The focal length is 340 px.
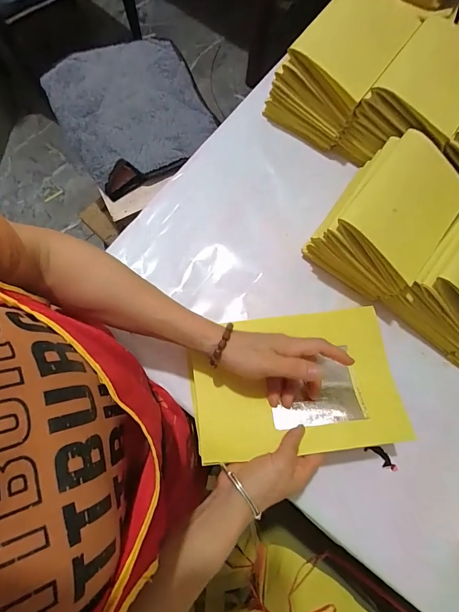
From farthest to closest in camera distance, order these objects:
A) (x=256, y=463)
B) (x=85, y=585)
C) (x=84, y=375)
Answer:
(x=256, y=463) > (x=84, y=375) > (x=85, y=585)

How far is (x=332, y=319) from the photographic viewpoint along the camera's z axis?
41.9 centimetres

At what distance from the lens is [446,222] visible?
1.406 ft

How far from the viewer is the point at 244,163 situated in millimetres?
539

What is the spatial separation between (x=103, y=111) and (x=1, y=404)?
31.30 inches

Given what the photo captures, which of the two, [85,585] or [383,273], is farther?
[383,273]

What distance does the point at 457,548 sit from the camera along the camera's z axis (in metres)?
0.403

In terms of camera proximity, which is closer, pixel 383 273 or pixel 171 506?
pixel 171 506

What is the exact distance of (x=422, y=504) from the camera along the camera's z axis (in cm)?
41.5

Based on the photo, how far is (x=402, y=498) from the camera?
42.1cm

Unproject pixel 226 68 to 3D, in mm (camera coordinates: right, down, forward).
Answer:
(-19, -1220, 1809)

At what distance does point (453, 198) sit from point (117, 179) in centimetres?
59.6

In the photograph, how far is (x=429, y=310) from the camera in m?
0.418

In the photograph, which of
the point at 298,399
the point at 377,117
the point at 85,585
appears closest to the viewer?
the point at 85,585

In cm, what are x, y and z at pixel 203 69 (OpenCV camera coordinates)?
(-13.4, -117.9, 174.7)

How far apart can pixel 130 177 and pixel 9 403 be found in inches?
25.94

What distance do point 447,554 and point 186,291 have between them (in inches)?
17.65

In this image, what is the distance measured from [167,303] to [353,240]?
0.730ft

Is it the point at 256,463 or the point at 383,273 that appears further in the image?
the point at 383,273

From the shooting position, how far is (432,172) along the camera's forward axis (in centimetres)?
42.7

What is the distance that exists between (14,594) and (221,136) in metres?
0.565

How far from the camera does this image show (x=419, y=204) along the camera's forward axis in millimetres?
436

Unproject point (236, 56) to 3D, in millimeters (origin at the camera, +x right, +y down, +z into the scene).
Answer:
(31, -1230, 1739)
